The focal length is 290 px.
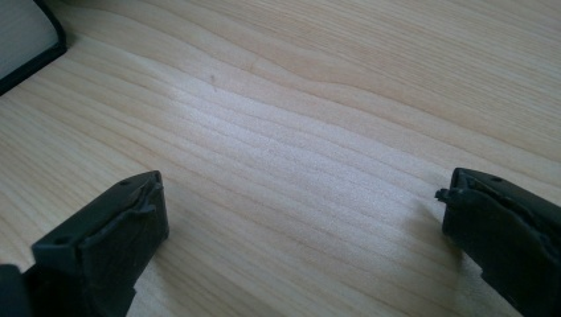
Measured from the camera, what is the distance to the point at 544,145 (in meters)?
0.11

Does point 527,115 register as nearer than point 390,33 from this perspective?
Yes

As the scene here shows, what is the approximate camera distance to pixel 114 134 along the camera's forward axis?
0.374 feet

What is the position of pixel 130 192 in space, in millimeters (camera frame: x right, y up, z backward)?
(-36, -8, -70)

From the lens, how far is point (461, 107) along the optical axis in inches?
4.72

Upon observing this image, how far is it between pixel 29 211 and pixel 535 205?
0.15 metres

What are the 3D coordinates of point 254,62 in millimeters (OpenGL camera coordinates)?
(-12, 44, -131)

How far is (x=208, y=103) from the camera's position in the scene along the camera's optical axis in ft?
0.40

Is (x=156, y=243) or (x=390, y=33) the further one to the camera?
(x=390, y=33)

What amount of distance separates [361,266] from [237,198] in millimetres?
47

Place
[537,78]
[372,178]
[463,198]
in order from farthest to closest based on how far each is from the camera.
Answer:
[537,78] → [372,178] → [463,198]

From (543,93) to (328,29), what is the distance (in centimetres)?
9.8

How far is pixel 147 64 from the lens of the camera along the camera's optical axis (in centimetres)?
13.1

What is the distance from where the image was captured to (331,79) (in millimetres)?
127

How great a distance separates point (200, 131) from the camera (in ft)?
0.38

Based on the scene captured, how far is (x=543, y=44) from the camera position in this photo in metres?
0.14

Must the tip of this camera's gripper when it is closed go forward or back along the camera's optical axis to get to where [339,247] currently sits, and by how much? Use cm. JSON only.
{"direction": "back", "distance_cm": 1.8}

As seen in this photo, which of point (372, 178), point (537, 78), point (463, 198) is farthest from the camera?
point (537, 78)

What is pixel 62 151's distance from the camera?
0.11 metres

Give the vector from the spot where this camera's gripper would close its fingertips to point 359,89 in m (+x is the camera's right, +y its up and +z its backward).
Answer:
(0.025, 0.037, -0.012)

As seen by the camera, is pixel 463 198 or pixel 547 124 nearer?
pixel 463 198

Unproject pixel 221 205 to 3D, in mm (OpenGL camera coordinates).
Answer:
(-20, -16, -101)

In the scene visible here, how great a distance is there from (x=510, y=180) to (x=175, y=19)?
164 millimetres

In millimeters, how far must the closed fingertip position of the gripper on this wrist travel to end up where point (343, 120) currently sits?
28

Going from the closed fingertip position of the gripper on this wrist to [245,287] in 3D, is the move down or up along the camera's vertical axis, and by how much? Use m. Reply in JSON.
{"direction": "down", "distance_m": 0.033}

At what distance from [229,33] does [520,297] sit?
143mm
